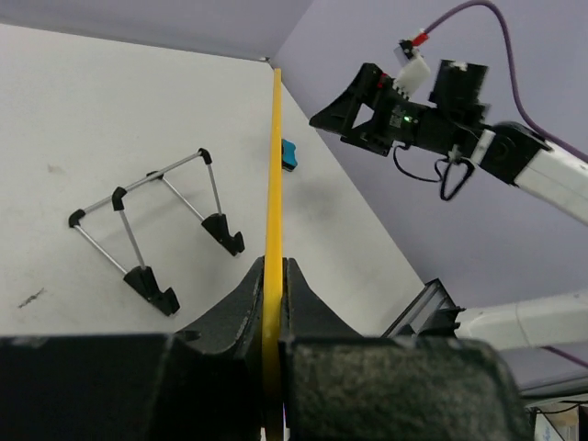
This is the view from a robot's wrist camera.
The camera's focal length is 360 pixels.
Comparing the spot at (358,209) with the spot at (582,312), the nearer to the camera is the spot at (582,312).
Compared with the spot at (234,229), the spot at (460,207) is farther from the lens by 8.8 inches.
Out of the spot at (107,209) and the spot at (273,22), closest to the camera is the spot at (107,209).
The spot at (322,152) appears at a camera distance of 34.8 inches.
